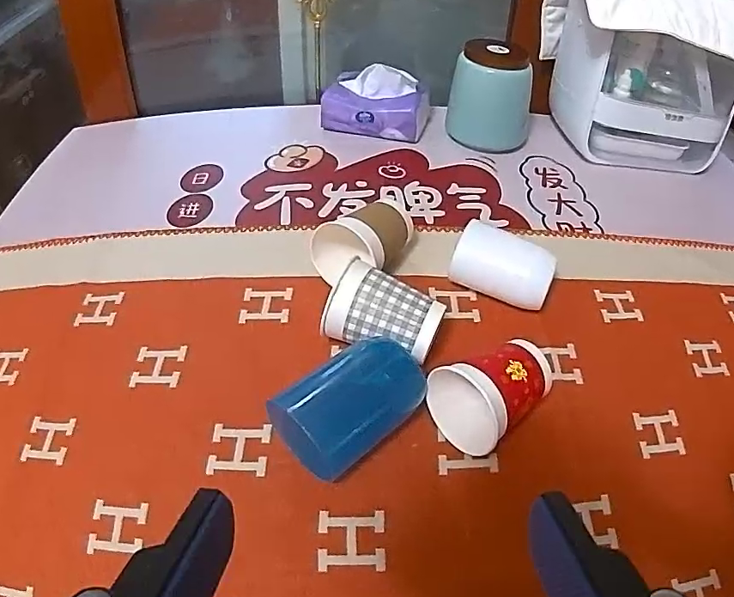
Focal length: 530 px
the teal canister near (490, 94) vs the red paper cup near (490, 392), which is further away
the teal canister

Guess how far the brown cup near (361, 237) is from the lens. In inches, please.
18.7 inches

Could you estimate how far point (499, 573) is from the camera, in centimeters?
33.4 centimeters

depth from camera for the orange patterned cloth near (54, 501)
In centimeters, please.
35.7 centimeters

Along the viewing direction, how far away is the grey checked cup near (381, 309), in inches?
16.9 inches

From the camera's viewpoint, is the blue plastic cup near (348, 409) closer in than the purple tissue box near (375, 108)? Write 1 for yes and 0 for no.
1

